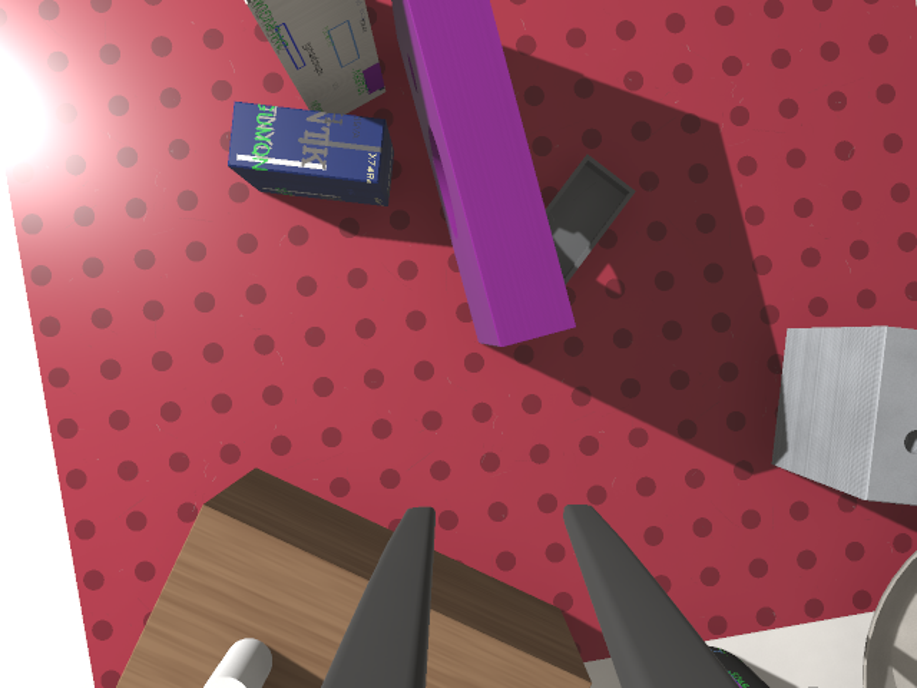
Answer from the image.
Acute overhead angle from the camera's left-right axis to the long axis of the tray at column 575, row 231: 53°
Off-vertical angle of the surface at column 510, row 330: 90°
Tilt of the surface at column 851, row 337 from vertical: 0°
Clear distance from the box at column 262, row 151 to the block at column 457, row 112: 18 mm
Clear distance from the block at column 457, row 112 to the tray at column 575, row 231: 5 mm
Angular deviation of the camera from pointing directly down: 2°
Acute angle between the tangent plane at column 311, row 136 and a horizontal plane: 0°
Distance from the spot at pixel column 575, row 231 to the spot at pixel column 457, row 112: 141 mm
